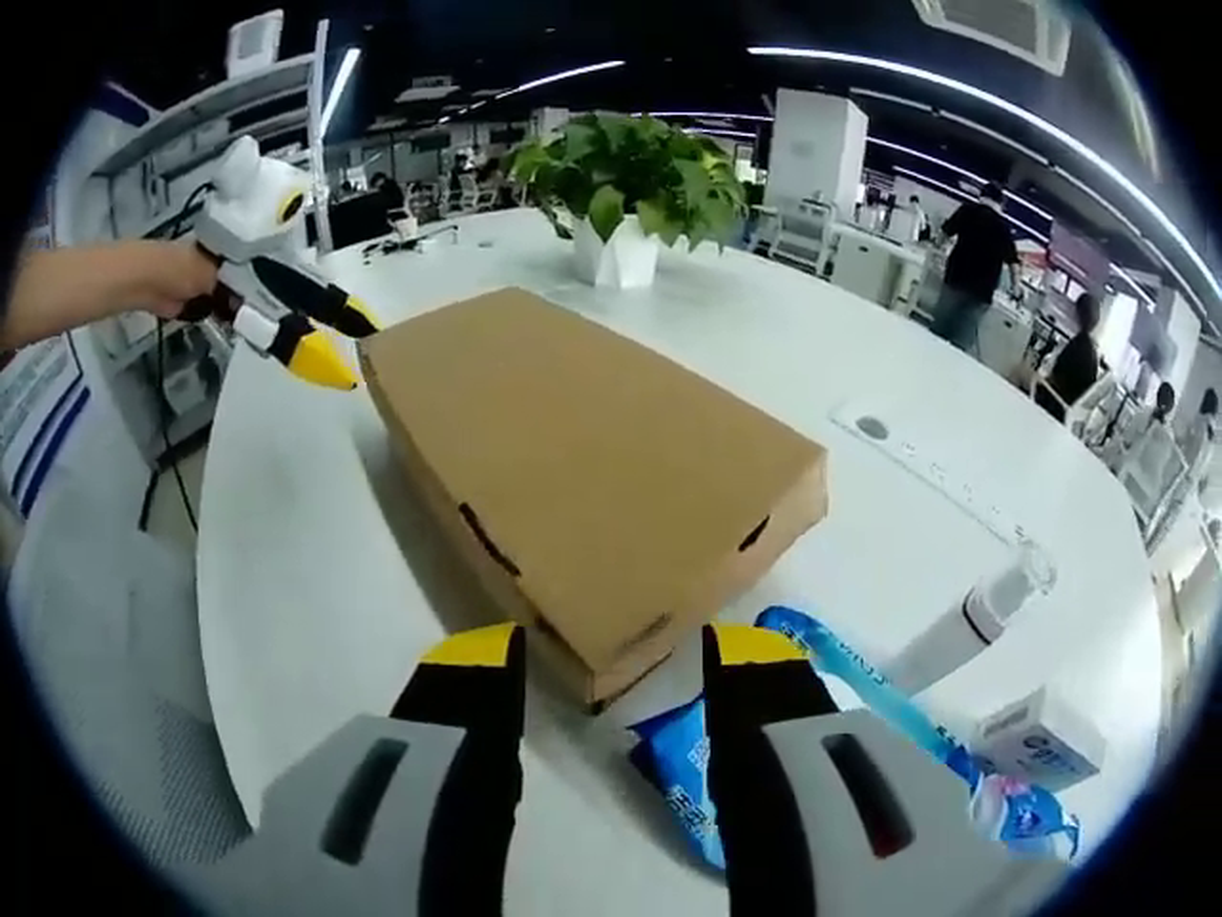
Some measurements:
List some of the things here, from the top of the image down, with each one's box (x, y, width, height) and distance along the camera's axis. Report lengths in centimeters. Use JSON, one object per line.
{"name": "potted green plant", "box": [510, 115, 235, 173], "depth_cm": 46.9}
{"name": "office chair", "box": [475, 183, 23, 29], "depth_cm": 483.7}
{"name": "office chair", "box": [769, 201, 65, 74], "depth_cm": 249.3}
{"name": "brown cardboard box", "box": [361, 288, 466, 417], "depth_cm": 14.8}
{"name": "blue plastic package", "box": [756, 606, 225, 181], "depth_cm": 15.2}
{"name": "blue plastic package", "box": [630, 695, 96, 174], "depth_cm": 11.7}

